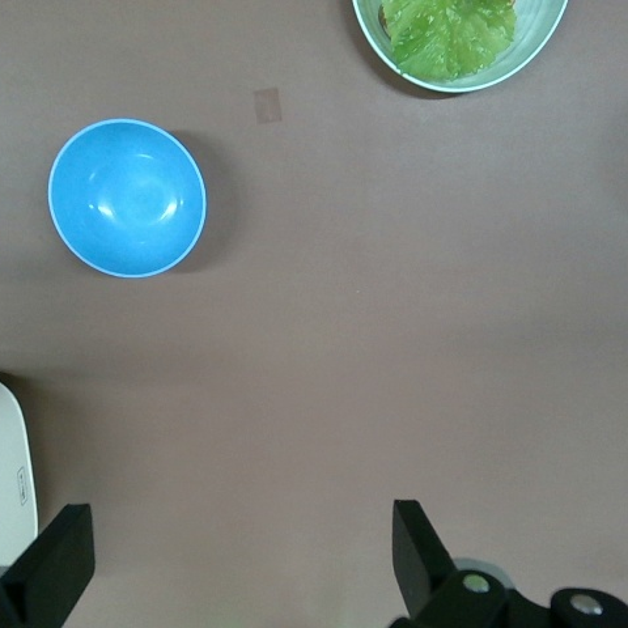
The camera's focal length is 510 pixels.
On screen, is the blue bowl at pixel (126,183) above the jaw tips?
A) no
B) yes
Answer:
B
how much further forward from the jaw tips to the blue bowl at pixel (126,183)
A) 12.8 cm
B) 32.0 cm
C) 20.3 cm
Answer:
B
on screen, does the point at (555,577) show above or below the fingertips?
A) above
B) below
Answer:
B
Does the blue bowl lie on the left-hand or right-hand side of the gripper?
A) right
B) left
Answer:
B
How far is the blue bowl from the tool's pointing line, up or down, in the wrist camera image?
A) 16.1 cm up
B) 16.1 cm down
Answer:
A
